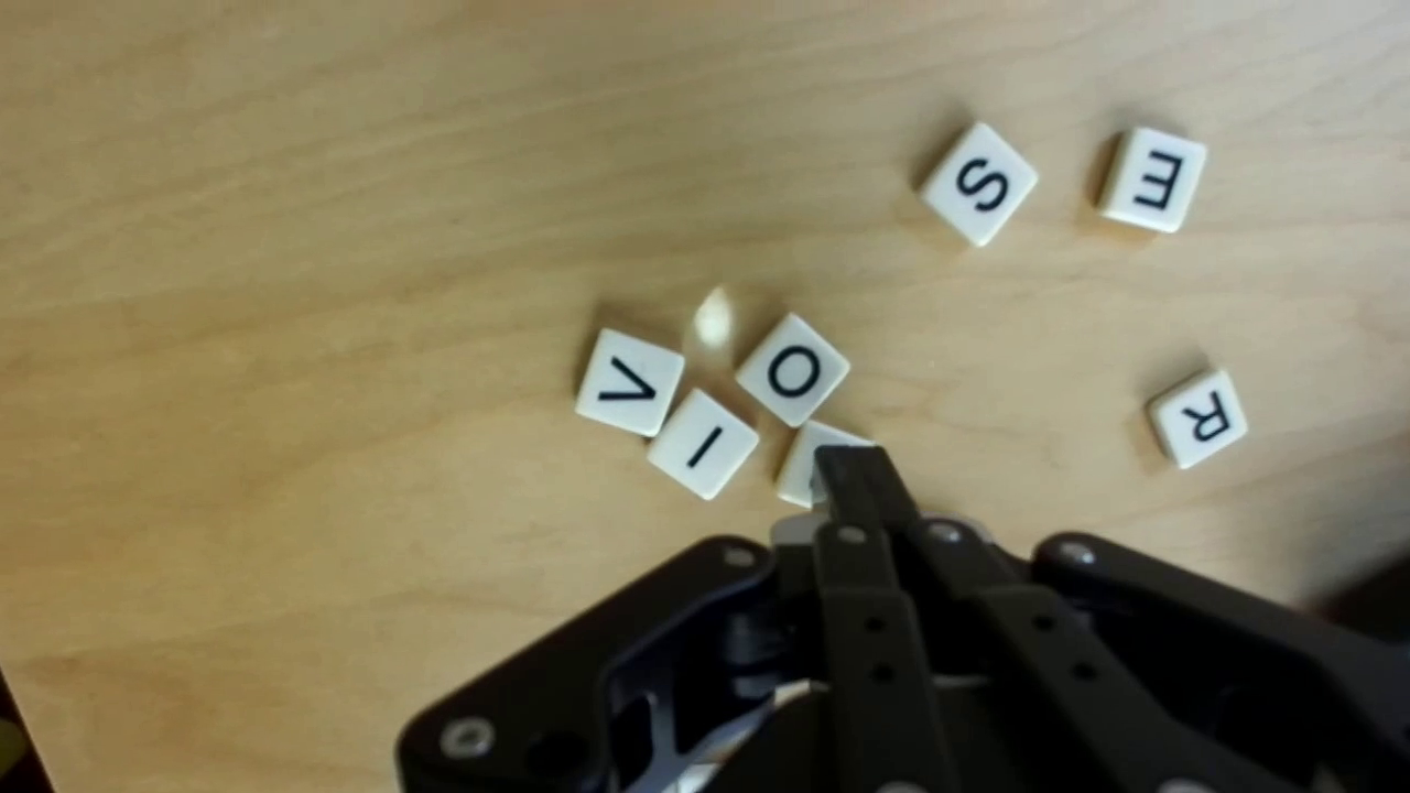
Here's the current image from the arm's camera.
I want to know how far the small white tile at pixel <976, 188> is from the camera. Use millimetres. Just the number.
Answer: 166
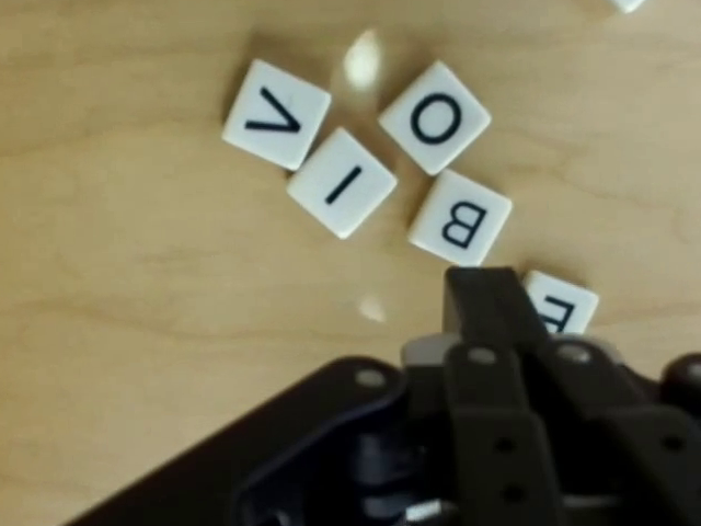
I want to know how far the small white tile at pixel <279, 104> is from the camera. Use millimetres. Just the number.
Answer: 171
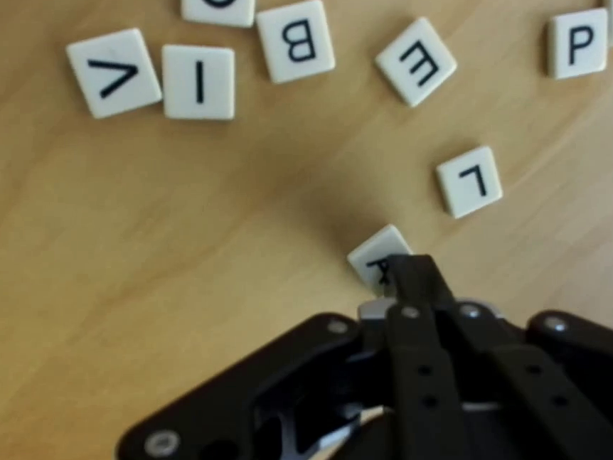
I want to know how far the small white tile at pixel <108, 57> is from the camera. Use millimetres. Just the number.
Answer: 132
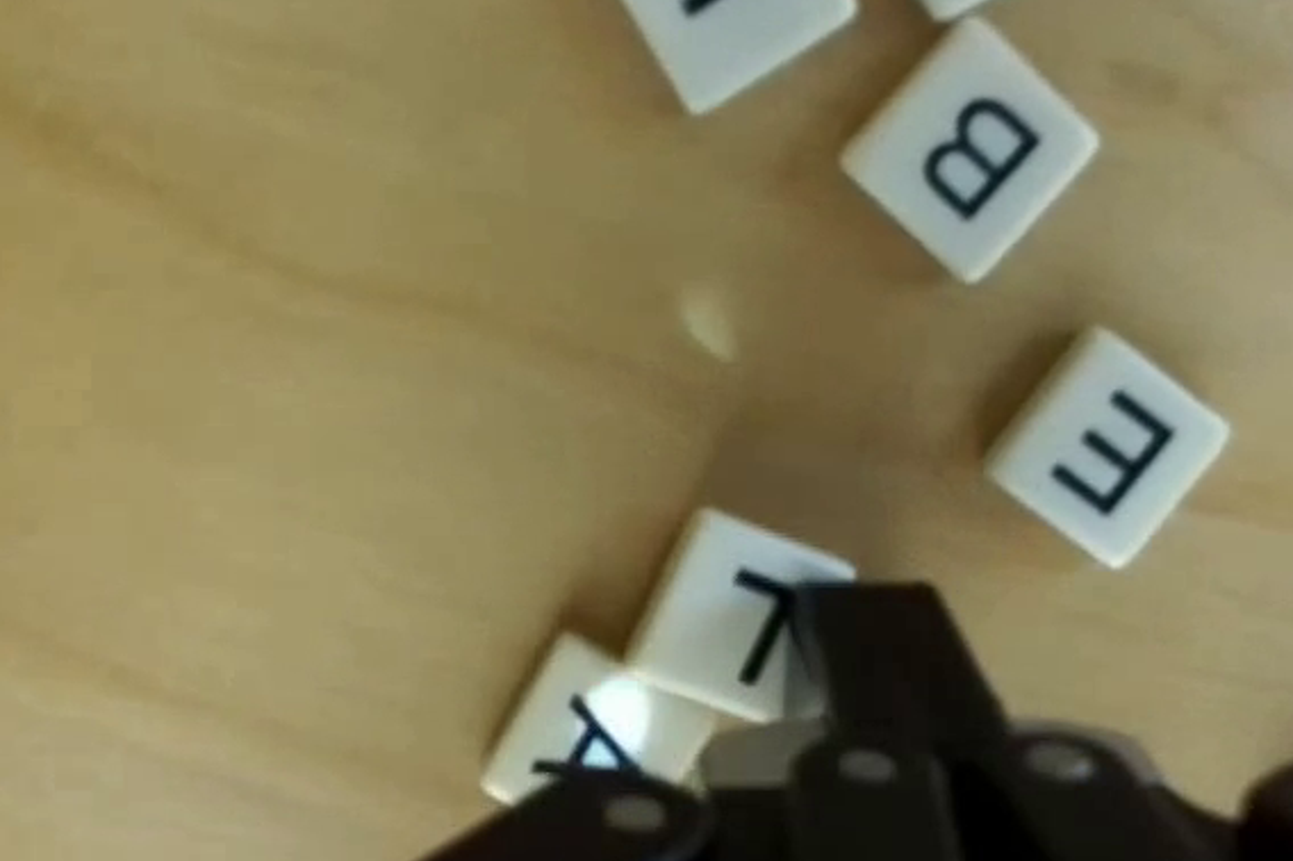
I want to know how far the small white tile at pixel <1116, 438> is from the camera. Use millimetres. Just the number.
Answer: 169
